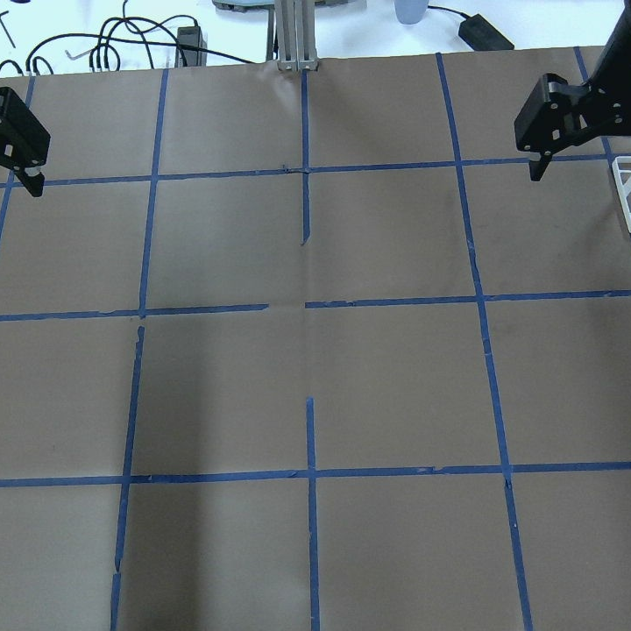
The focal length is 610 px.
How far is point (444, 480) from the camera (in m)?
0.77
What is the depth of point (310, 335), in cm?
86.5
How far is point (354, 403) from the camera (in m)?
0.82
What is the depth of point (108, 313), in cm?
89.8
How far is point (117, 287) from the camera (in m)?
0.91
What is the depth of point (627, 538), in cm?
73.9
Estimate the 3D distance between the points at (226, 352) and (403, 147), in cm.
44.1
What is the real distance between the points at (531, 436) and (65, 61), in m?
1.10
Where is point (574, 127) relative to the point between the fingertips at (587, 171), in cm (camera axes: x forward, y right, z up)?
-5.7, -3.7, 2.1
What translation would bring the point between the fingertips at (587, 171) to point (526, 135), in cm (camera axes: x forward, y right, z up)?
-5.5, -7.5, 1.6
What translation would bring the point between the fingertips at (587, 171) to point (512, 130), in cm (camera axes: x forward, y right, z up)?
-4.7, -8.3, 2.2
